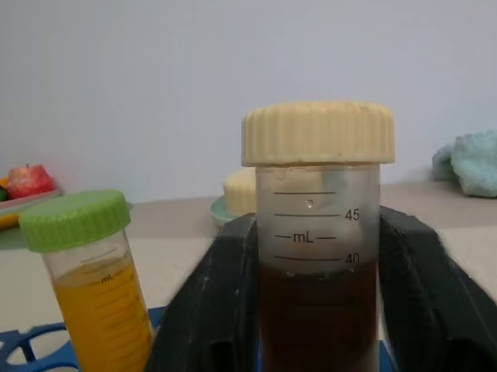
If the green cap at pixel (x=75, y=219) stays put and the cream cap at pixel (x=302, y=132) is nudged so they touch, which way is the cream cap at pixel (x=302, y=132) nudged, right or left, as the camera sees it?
Left.
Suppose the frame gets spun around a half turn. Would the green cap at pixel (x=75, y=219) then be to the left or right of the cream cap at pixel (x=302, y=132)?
Right.
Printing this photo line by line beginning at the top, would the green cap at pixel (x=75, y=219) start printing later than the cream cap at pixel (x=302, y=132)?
Yes.
